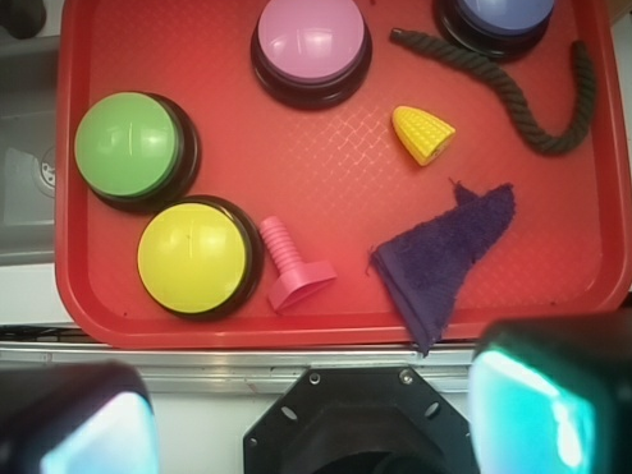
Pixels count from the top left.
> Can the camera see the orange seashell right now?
No
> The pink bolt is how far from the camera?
Roughly 261 millimetres
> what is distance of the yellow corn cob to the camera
Roughly 272 millimetres
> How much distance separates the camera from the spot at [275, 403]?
Roughly 279 millimetres
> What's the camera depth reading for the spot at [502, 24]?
Roughly 275 millimetres
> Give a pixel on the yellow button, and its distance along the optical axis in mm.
[192, 258], 269 millimetres
